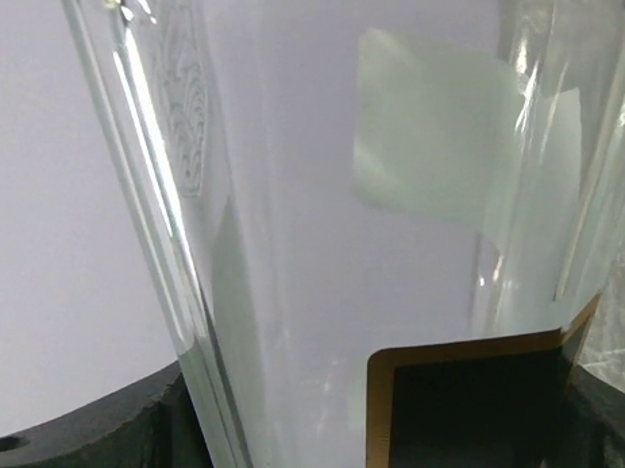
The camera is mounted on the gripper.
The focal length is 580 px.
(1) is the point at (x=168, y=381) further away than 5 cm from cam
Answer yes or no.
Solution: yes
(2) How far into the scene is the point at (x=56, y=355), counting from the camera? [centimetres]
Solution: 60.9 cm
(3) Estimate depth: the point at (x=80, y=262). [centimetres]
Solution: 61.1 cm
(4) Where along the depth axis is the point at (x=38, y=70), counting from the camera? [centimetres]
Solution: 62.1 cm
(5) Quick one: depth of the point at (x=513, y=416)? [centimetres]
Solution: 8.7 cm
(6) i need the depth for the point at (x=536, y=397)
[centimetres]
Solution: 9.1 cm
